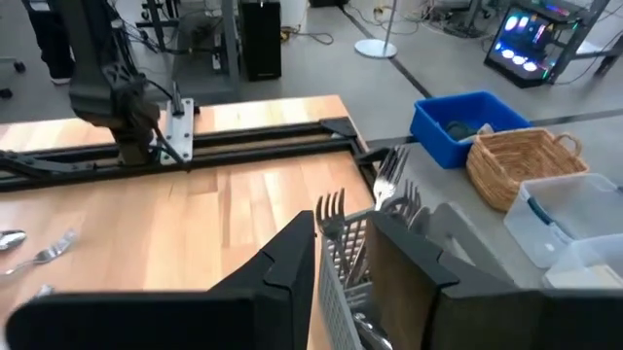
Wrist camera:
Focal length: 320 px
The z-distance from the camera to the spot at pixel (209, 24) is 2.37 metres.
For the spot at pixel (373, 86) versus the spot at pixel (476, 147), closer to the camera is the spot at pixel (476, 147).
Looking through the camera, the spot at pixel (284, 52) is about 2.78 metres away.
Comparing the spot at pixel (558, 219) and the spot at pixel (184, 76), the smaller distance from the camera belongs to the spot at pixel (558, 219).
